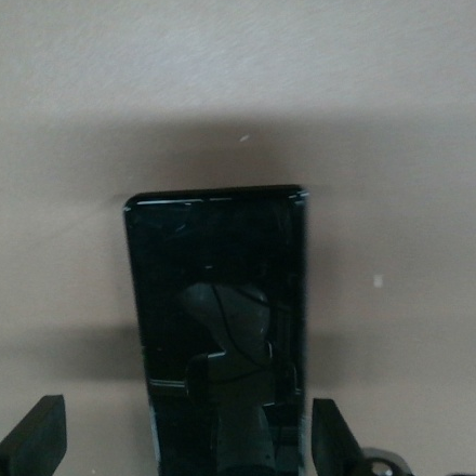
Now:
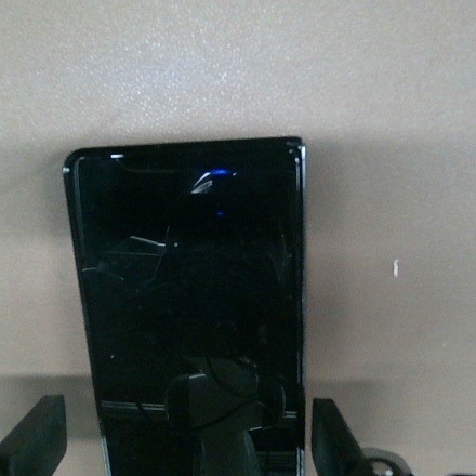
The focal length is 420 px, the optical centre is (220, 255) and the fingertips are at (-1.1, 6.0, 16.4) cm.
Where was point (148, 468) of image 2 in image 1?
[187, 434]
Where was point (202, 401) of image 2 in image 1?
[220, 379]
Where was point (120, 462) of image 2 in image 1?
[164, 430]
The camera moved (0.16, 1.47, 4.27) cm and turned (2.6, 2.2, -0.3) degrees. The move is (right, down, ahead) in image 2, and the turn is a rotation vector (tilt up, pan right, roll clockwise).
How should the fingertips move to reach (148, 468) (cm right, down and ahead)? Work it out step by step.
Match in image 1: (187, 434)
Lens distortion: small
Corrected for the turn = (187, 434) rotated by (-2.6, -2.2, 0.3) degrees = (169, 458)
Shift in x = 169 - 148 = 21 px
Pixels from centre = 169 - 220 = -51 px
Depth = (focal length * move right - pixels from centre * move ahead) / shift = (420 * 0.16 - (-51) * 4.27) / 21 = (67.2 - (-217.77)) / 21 = 284.97 / 21 = 13.6 cm
Right of the camera = (x - centre x) * depth / focal length = (148 - 220) * 13.6 / 420 = -2.3 cm
Down from the camera = (y - centre y) * depth / focal length = (468 - 255) * 13.6 / 420 = 6.9 cm
Offset = (right, down, depth) - fingertips = (-2.3, 6.9, 13.6) - (-1.1, 6.0, 16.4) = (-1.2, 0.9, -2.8) cm
Between the fingers? maybe
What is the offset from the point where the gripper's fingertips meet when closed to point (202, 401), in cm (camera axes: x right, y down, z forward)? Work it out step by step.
Match in image 1: (220, 379)
Lens distortion: small
Corrected for the turn = (220, 379) rotated by (-2.6, -2.2, 0.3) degrees = (203, 400)
Shift in x = 203 - 202 = 1 px, too small to triangulate
Depth ≈ 13.6 cm
Right of the camera = (x - centre x) * depth / focal length = (202 - 220) * 13.6 / 420 = -0.6 cm
Down from the camera = (y - centre y) * depth / focal length = (401 - 255) * 13.6 / 420 = 4.7 cm
Offset = (right, down, depth) - fingertips = (-0.6, 4.7, 13.6) - (-1.1, 6.0, 16.4) = (0.5, -1.3, -2.8) cm
Between the fingers? maybe
